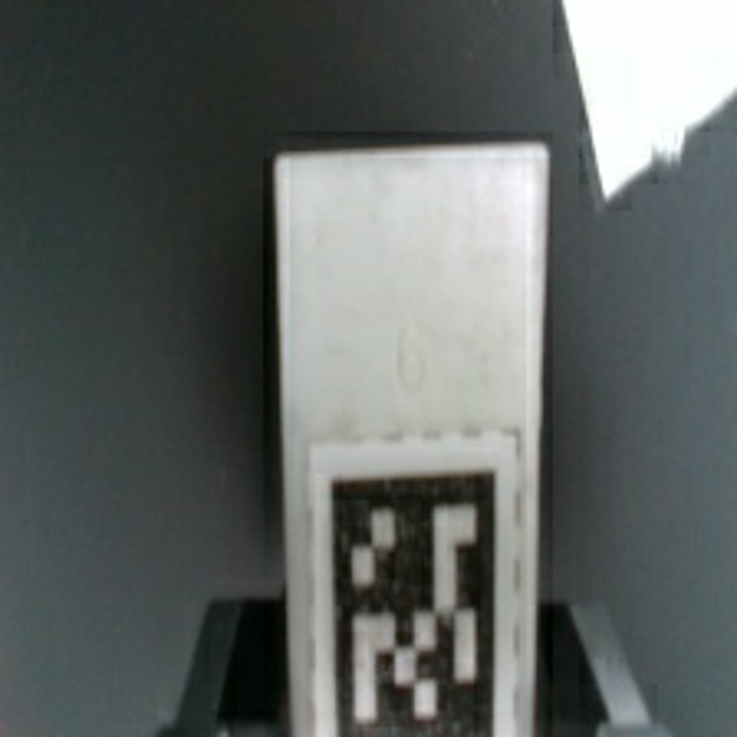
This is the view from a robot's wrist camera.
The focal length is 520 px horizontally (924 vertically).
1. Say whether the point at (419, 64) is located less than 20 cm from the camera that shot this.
Yes.
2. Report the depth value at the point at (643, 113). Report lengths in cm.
Around 8.7 cm.
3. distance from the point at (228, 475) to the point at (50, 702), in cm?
Around 4.4 cm.
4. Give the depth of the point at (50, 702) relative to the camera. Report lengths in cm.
Around 10.0 cm.
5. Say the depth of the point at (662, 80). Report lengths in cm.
Around 8.7 cm.
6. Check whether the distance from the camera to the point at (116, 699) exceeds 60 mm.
Yes.
